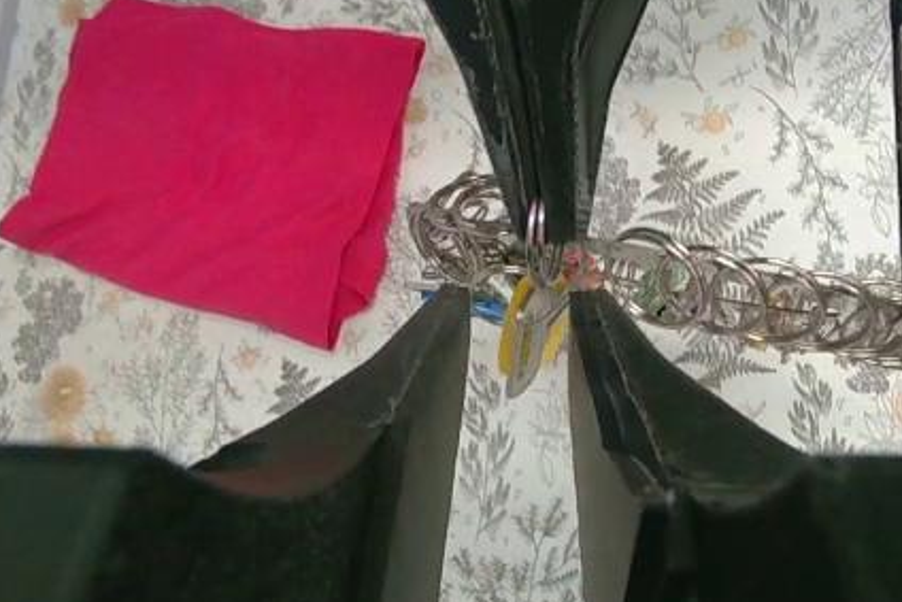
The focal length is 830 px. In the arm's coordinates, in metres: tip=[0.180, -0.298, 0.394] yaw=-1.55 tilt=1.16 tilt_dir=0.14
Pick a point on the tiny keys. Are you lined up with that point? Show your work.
Tiny keys: pixel (528, 320)
Going straight down, the gripper lands at: (533, 315)
Gap right in the image ≈ -0.002 m
Gap up in the image ≈ -0.001 m
Image right, in the arm's axes = (cos(yaw), sin(yaw)) = (cos(-1.55), sin(-1.55)) = (0.021, -1.000)
Image up, in the arm's axes = (-sin(yaw), cos(yaw)) = (1.000, 0.021)
Move = gap right × image right + gap up × image up = -0.002 × (0.021, -1.000) + (-0.001) × (1.000, 0.021) = (-0.001, 0.002) m
Target = tip + move = (0.180, -0.298) + (-0.001, 0.002) = (0.179, -0.296) m
Distance to move = √((-0.001)² + 0.002²) = 0.002 m
Lined up (within 0.02 m)? 0.002 < 0.02, so yes
